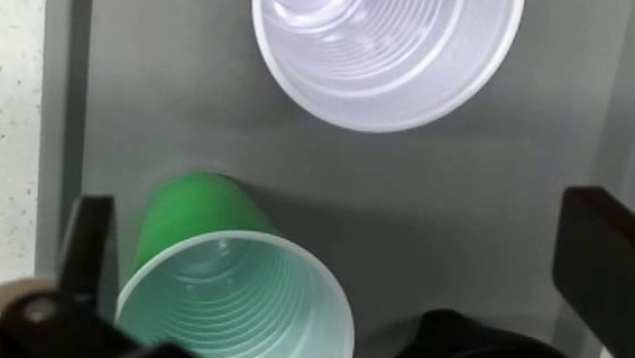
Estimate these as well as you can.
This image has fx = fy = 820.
Question: What's the z-distance of the point located at (468,355) from the camera, in cm? Just the number.
Answer: 40.7

Question: distance camera pixel (312,262)
In cm, please. Just the number.
Answer: 29.9

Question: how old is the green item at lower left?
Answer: Can't tell from the photo.

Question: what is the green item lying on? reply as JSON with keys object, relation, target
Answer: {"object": "green cup", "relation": "on", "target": "gray tray"}

Question: Say how much deeper pixel (569,177) sits than pixel (482,46). In cm, please. Just the number.
Answer: 15.8

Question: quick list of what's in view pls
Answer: green cup, clear whitish cup, gray tray, black gripper parts

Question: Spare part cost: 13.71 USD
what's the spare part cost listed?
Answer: The spare part costs 13.71 USD.

